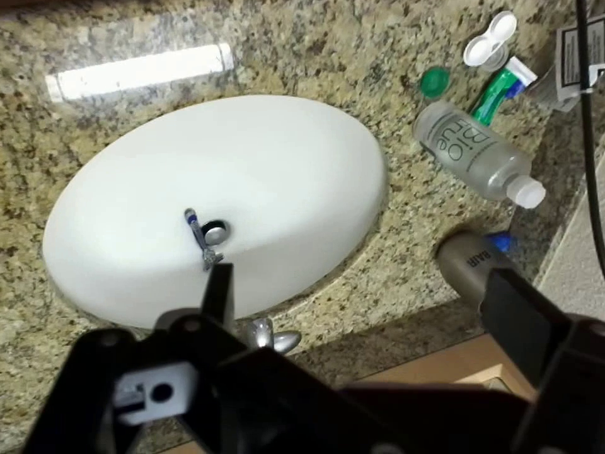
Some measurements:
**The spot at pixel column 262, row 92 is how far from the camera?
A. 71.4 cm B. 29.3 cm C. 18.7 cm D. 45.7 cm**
D.

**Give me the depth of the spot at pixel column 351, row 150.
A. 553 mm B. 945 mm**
A.

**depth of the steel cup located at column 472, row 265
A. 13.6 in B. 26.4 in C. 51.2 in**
B.

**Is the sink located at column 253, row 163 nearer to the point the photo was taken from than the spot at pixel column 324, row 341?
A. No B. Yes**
B.

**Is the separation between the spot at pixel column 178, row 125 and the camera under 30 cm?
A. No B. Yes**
A.

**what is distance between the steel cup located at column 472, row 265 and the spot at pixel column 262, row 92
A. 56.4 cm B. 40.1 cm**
B.

